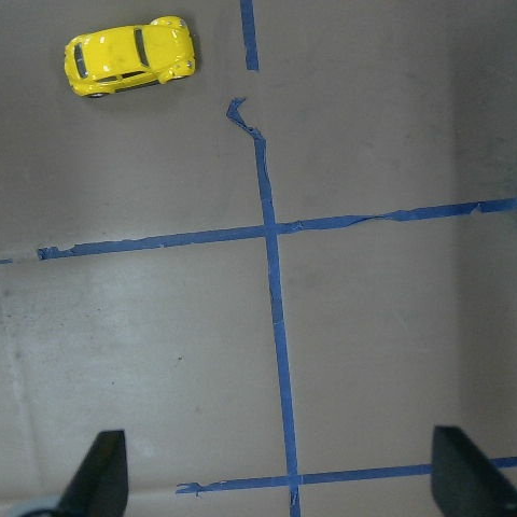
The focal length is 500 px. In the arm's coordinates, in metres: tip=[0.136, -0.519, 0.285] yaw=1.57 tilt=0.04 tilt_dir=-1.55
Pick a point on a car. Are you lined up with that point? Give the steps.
Car: pixel (115, 59)
Where the gripper would land: (268, 292)
Offset right in the picture ≈ -0.117 m
Offset up in the picture ≈ 0.193 m
Picture right, in the arm's axes = (cos(yaw), sin(yaw)) = (cos(1.57), sin(1.57)) = (0.001, 1.000)
Picture up, in the arm's axes = (-sin(yaw), cos(yaw)) = (-1.000, 0.001)
Move = offset right × picture right + offset up × picture up = -0.117 × (0.001, 1.000) + 0.193 × (-1.000, 0.001) = (-0.193, -0.117) m
New position = tip + move = (0.136, -0.519) + (-0.193, -0.117) = (-0.057, -0.636) m
Distance to move = √((-0.193)² + (-0.117)²) = 0.226 m
Lined up (within 0.02 m)? 0.226 ≥ 0.02, so no
